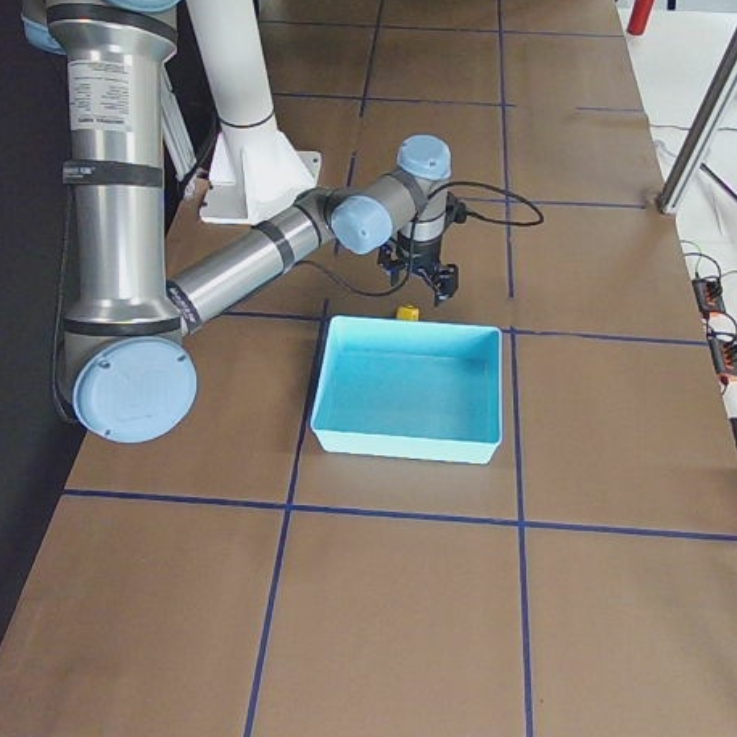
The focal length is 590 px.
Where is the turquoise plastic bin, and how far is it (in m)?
(417, 390), 1.153 m
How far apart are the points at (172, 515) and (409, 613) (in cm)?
43.0
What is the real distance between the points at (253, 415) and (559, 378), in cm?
59.8
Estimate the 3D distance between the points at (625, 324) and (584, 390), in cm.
19.9
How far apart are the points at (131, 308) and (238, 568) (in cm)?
54.2
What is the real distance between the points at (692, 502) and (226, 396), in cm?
87.0
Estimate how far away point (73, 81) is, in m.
0.567
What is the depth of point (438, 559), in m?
0.975
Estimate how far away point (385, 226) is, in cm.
80.7
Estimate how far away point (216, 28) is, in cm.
110.2
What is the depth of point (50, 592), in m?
0.944
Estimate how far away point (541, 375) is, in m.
1.181
